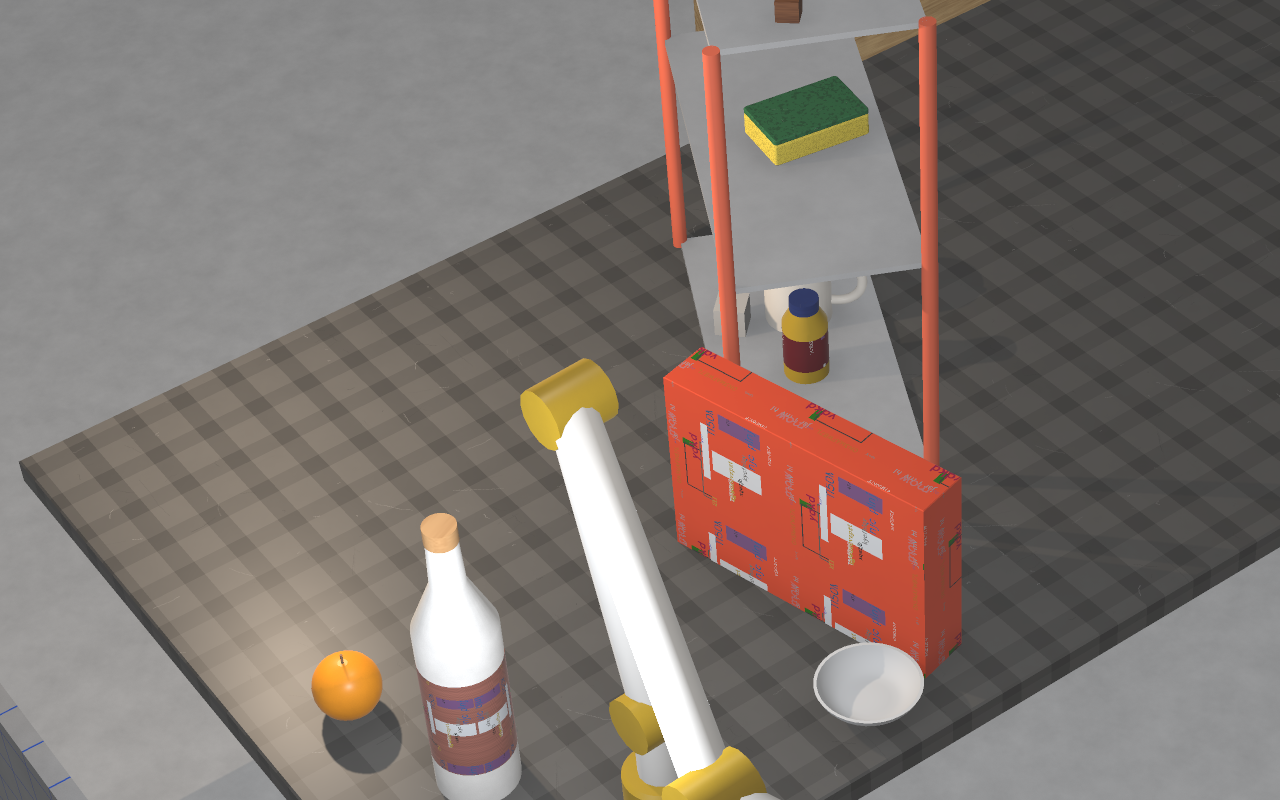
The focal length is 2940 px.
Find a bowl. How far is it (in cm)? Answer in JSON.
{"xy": [868, 683], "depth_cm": 262.5}
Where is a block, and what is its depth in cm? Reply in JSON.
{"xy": [788, 11], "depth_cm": 248.8}
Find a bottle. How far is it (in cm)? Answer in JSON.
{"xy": [805, 338], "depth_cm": 289.5}
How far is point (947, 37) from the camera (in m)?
3.383
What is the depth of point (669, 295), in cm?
306.5
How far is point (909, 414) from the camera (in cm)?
288.9
